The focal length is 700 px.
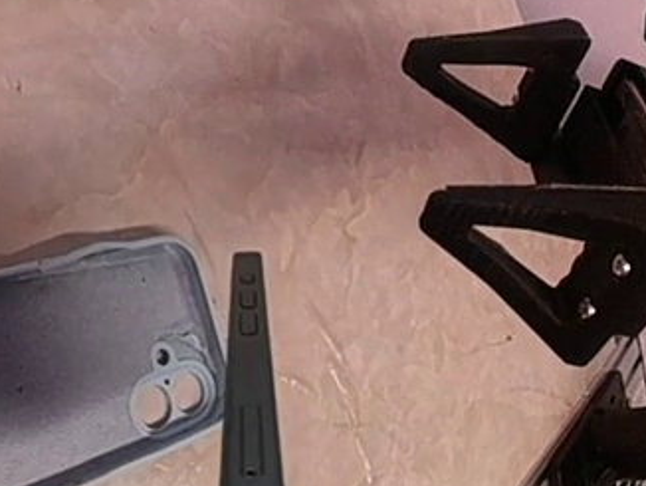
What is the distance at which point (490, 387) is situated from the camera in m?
0.443

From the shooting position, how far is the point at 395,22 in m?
0.447

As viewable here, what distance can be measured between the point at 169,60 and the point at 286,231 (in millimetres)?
94

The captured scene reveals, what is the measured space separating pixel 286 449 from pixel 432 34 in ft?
1.055

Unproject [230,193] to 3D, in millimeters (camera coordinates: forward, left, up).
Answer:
(300, 40, 21)

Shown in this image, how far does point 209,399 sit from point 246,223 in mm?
80

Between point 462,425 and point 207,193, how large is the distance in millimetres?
221

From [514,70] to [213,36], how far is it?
1.193ft

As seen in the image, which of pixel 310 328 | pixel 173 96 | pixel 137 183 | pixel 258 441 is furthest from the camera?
pixel 310 328

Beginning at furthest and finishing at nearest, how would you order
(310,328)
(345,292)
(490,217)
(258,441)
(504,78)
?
1. (504,78)
2. (345,292)
3. (310,328)
4. (490,217)
5. (258,441)

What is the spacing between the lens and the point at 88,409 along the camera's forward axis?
224 millimetres

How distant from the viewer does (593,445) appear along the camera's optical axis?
0.536 meters

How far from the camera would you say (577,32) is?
0.276m

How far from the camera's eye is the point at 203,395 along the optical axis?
0.867ft

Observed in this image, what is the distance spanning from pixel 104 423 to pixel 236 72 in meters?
0.173

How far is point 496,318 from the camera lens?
1.538ft

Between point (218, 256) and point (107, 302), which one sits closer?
point (107, 302)

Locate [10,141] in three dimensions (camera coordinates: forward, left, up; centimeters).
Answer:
(22.3, 10.7, 3.6)

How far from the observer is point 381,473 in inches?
13.39

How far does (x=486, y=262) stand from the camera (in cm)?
21.7

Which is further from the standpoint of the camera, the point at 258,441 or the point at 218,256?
the point at 218,256

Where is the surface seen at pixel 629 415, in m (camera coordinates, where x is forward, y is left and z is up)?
(0.534, -0.257, -0.139)

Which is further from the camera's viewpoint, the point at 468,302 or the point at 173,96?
the point at 468,302
